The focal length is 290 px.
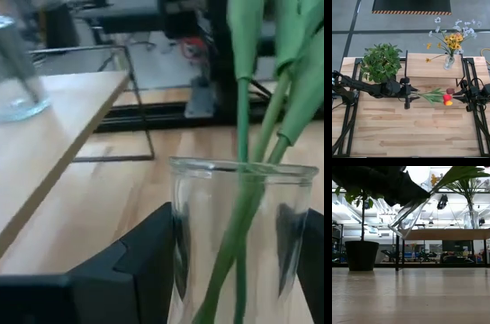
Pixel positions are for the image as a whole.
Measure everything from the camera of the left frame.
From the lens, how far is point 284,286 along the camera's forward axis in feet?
0.273

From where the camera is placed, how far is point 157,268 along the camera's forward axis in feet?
0.237

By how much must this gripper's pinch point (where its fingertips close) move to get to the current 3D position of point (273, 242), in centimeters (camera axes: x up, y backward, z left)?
(-0.3, 2.7, -0.5)

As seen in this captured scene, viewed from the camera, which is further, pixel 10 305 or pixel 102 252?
pixel 102 252

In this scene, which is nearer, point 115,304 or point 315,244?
point 115,304

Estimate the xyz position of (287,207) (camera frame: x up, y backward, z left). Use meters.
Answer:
(-0.013, -0.078, -0.035)

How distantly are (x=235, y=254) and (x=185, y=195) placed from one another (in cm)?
2.2

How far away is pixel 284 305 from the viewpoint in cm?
8.4

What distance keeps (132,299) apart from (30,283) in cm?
2.5

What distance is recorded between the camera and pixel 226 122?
1.771ft

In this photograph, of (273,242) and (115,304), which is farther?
(273,242)

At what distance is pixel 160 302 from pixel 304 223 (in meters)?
0.047

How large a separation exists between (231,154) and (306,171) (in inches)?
16.06

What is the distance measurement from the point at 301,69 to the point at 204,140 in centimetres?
45.1

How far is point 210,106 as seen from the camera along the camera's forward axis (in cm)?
52.0

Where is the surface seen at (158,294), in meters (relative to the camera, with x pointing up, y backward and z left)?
(-0.033, -0.074, 0.001)

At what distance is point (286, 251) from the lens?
3.18 inches

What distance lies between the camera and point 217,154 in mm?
487

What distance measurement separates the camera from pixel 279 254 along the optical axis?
0.080 metres

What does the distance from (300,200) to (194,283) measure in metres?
0.040

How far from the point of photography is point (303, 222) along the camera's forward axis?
8.1 centimetres

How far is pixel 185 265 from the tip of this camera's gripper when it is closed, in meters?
0.029

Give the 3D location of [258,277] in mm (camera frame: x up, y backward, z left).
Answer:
(-34, -82, -28)
